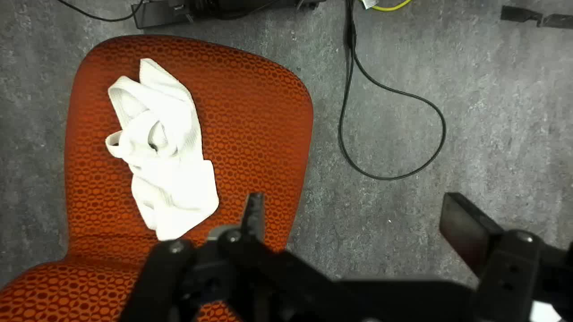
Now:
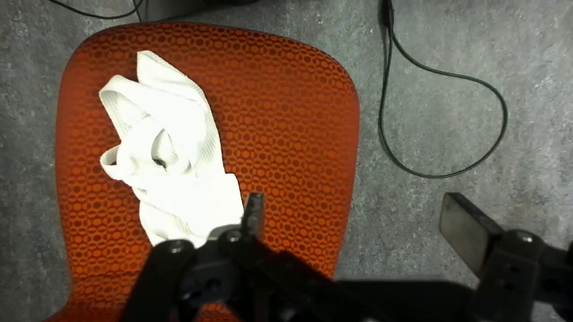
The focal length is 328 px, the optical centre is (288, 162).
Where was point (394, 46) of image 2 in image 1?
[355, 65]
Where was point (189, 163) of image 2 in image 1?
[176, 148]
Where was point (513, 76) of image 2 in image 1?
[452, 98]
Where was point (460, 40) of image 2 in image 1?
[410, 64]
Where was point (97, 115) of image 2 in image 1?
[104, 106]
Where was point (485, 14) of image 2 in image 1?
[432, 44]
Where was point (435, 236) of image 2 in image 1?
[381, 230]
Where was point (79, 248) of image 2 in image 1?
[79, 212]
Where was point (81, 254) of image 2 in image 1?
[80, 217]
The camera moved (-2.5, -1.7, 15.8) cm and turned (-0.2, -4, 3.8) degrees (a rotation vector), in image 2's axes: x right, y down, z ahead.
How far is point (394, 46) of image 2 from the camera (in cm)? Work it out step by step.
Match in image 1: (355, 65)
Lens distortion: small
With the camera's turn undone = (355, 65) rotated by (0.2, 4, -3.8) degrees = (373, 57)
Shift in x = 373 - 394 = -21 px
Pixels from centre = 373 - 288 = 85 px
Depth = (focal length * move right - pixels from centre * move ahead) / shift = (328 * (-2.5) - 85 * 15.8) / (-21) = (-820 - 1343) / (-21) = -2163 / (-21) = 103.0 cm
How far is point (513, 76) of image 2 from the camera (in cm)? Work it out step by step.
Match in image 1: (452, 98)
Lens distortion: small
With the camera's turn undone = (452, 98) rotated by (0.2, 4, -3.8) degrees = (477, 82)
Shift in x = 477 - 513 = -36 px
Pixels from centre = 477 - 288 = 189 px
Depth = (focal length * move right - pixels from centre * move ahead) / shift = (328 * (-2.5) - 189 * 15.8) / (-36) = (-820 - 2986.2) / (-36) = -3806.2 / (-36) = 105.7 cm
